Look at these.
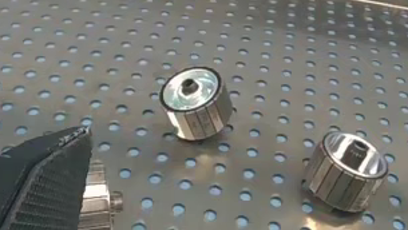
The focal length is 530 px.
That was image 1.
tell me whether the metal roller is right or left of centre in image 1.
right

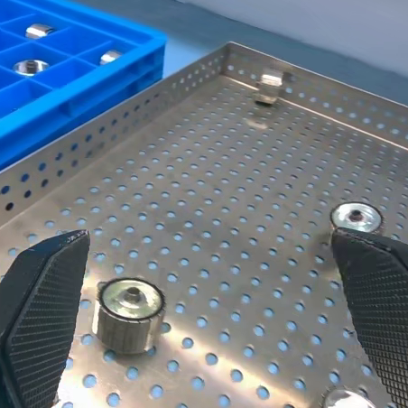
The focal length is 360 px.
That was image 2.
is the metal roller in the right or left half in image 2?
left

